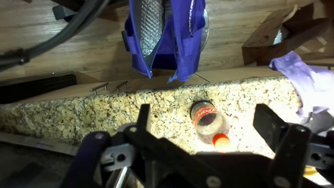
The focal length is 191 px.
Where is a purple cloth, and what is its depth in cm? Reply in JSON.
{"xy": [300, 75], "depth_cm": 52.6}
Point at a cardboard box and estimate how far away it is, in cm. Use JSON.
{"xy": [271, 39], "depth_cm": 105.3}
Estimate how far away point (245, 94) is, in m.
0.536
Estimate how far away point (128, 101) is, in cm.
54.3
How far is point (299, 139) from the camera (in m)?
0.103
